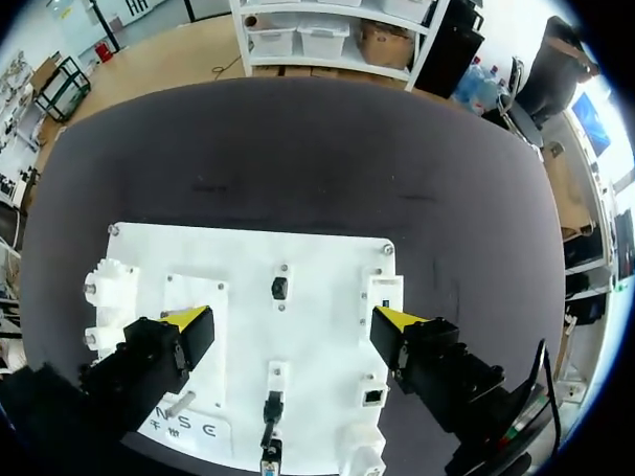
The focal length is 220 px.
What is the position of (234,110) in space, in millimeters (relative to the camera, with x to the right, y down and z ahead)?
(-96, -152, 219)

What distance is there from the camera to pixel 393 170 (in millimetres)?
214

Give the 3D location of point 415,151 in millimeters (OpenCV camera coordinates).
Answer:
(115, -99, 224)

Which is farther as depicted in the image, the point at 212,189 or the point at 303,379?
the point at 212,189

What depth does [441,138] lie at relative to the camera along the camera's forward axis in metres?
0.235

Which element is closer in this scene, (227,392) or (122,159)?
(227,392)

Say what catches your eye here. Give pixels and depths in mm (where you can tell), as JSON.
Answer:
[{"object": "short lead", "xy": [273, 410], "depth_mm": 115}, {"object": "larger multi-pin plug", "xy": [269, 469]}, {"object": "small connector", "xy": [280, 288], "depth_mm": 146}]

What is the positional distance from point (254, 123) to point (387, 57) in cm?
129.3

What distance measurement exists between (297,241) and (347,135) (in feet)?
0.424

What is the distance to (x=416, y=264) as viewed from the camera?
19.2cm

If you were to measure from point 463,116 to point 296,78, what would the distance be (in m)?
0.264

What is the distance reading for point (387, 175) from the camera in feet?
0.694

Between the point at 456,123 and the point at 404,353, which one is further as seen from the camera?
the point at 456,123

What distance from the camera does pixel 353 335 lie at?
6.53 inches

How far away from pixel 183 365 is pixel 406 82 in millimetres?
1694

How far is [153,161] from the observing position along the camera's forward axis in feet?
0.640

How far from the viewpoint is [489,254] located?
0.202 m

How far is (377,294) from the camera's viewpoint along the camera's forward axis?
0.156 meters
